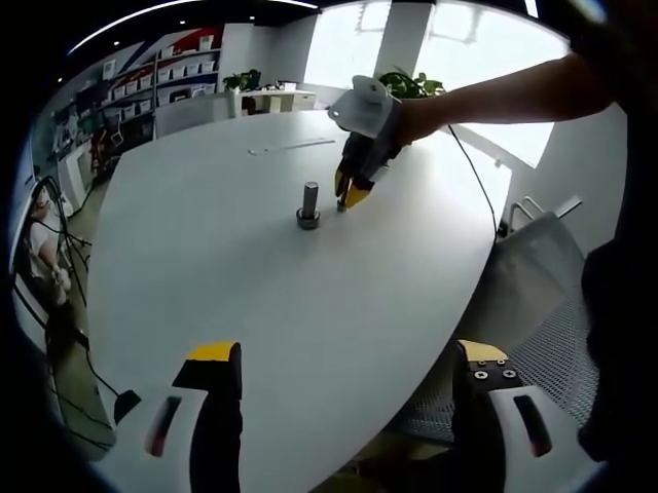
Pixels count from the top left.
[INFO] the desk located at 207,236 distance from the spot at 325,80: 136 inches
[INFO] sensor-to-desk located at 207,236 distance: 11 inches
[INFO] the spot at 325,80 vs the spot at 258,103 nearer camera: the spot at 258,103
